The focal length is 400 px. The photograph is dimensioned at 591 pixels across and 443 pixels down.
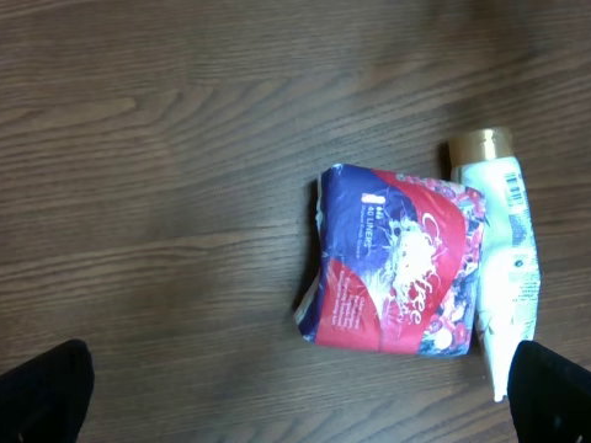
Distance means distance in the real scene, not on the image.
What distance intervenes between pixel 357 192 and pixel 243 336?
0.151m

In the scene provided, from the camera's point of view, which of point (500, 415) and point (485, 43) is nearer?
point (500, 415)

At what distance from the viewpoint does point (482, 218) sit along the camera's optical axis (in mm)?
296

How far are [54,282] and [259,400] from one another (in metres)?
0.192

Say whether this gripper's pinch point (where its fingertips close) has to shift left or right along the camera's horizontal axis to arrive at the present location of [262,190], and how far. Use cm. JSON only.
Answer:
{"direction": "left", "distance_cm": 2.7}

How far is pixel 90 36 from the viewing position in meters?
0.336

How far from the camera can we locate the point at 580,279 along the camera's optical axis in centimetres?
35.6

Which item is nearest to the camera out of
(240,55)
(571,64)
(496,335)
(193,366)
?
(496,335)

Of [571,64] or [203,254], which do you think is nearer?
[203,254]

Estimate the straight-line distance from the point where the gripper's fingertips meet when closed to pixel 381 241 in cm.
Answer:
19.7

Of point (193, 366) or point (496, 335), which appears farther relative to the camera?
point (193, 366)

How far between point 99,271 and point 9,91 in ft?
0.548

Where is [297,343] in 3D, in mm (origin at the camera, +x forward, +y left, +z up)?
(332, -1, -102)

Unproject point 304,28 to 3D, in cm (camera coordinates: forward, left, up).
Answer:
(35.2, -0.8, 17.0)

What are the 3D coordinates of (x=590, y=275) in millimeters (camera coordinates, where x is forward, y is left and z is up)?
(357, -266, -48)

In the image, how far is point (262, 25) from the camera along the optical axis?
0.349 metres

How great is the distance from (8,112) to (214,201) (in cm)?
18.5

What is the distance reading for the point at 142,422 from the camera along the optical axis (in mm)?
318

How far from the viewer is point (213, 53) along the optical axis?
13.54 inches

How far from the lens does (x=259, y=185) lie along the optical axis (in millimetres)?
339

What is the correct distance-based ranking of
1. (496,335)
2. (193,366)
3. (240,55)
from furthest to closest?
(240,55), (193,366), (496,335)

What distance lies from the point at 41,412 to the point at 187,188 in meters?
0.272

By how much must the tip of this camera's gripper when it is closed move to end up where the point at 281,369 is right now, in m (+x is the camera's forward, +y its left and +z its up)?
(0.235, 0.011, -0.089)

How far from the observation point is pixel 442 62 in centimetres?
36.1

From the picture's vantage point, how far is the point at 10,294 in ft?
1.039

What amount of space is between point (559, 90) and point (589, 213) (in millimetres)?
117

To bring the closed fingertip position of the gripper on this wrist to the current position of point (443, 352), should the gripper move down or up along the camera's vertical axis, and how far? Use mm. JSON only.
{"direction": "down", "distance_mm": 61}
